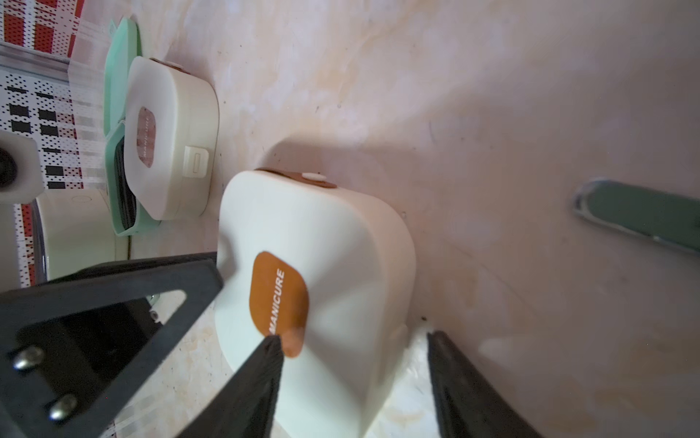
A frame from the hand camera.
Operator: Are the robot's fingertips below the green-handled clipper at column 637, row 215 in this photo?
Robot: yes
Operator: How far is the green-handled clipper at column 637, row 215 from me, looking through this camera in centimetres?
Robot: 6.6
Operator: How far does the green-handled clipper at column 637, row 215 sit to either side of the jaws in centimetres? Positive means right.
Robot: +7.7
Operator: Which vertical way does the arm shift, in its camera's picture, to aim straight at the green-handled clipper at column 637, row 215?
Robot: up
